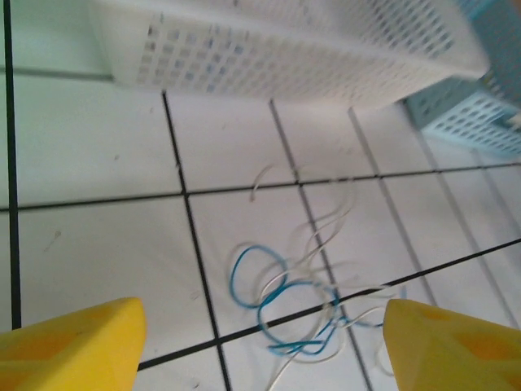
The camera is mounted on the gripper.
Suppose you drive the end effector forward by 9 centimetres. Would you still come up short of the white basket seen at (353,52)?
yes

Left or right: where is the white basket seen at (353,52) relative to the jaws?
right

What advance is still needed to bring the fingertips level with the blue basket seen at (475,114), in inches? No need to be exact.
11 inches

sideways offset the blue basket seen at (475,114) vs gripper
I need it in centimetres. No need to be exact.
right by 23 centimetres

